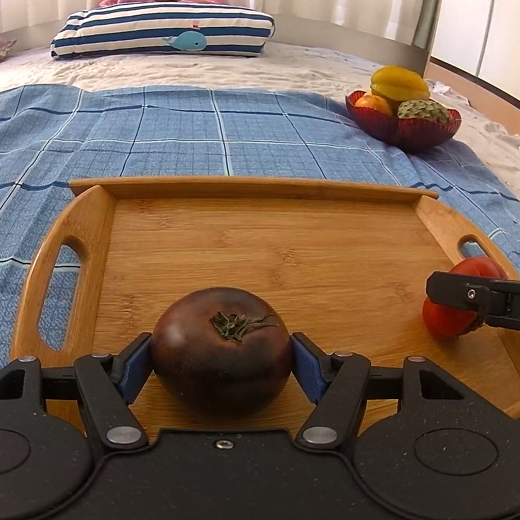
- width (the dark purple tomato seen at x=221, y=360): 6 cm
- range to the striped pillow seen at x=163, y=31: 82 cm
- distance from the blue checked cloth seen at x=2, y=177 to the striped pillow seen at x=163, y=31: 79 cm
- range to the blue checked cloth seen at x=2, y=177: 29 cm
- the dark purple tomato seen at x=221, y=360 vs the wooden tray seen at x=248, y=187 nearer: the dark purple tomato
